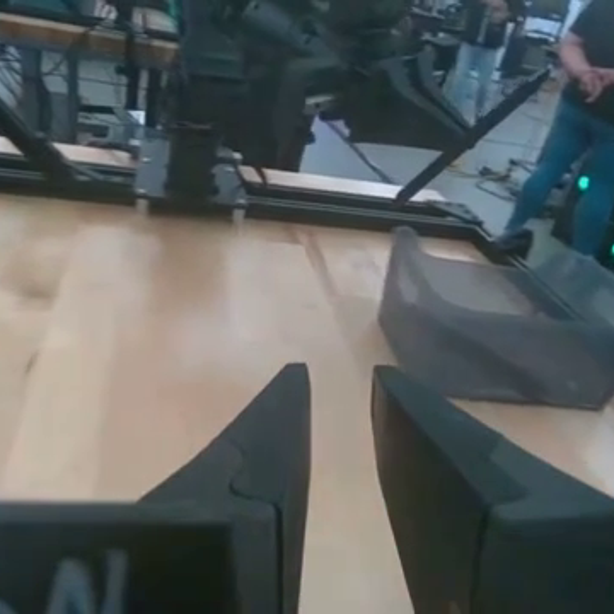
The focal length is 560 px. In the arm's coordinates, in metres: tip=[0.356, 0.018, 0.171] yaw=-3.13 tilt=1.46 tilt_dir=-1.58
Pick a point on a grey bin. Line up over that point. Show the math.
Grey bin: pixel (538, 335)
Where the gripper would land: below the image
Error right in the image ≈ 0.196 m
Error up in the image ≈ 0.252 m
Image right, in the arm's axes = (cos(yaw), sin(yaw)) = (cos(-3.13), sin(-3.13)) = (-1.000, -0.012)
Image up, in the arm's axes = (-sin(yaw), cos(yaw)) = (0.012, -1.000)
Move = error right × image right + error up × image up = 0.196 × (-1.000, -0.012) + 0.252 × (0.012, -1.000) = (-0.193, -0.254) m
Goal = tip + move = (0.356, 0.018) + (-0.193, -0.254) = (0.163, -0.236) m
Distance to move = √((-0.193)² + (-0.254)²) = 0.319 m
Lined up before the move (within 0.02 m)? 0.319 ≥ 0.02, so no
